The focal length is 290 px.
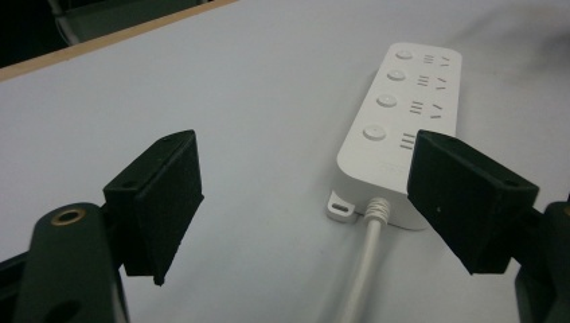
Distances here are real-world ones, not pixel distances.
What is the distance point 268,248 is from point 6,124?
11.62 inches

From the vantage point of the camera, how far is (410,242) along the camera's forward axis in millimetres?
175

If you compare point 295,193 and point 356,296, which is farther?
point 295,193

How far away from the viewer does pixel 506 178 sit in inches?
2.86

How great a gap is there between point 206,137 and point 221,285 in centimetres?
13.3

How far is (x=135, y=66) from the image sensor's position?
359 millimetres

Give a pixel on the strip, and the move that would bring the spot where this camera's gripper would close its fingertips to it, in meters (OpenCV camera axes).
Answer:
[401,127], offset (0.078, -0.020, 0.099)

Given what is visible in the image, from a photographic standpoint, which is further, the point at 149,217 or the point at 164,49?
the point at 164,49

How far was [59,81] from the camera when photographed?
34.2 centimetres

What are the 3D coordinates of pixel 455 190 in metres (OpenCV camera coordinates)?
(0.049, 0.008, 0.084)

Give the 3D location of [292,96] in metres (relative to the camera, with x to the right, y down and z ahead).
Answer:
(0.007, -0.066, 0.295)

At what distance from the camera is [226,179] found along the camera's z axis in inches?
8.59

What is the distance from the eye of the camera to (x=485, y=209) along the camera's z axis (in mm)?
74

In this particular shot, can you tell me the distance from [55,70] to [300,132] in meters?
0.331

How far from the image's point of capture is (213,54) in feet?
1.231

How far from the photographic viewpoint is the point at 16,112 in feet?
0.974

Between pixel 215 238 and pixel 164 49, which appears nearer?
pixel 215 238

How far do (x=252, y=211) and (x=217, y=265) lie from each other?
4.2 cm
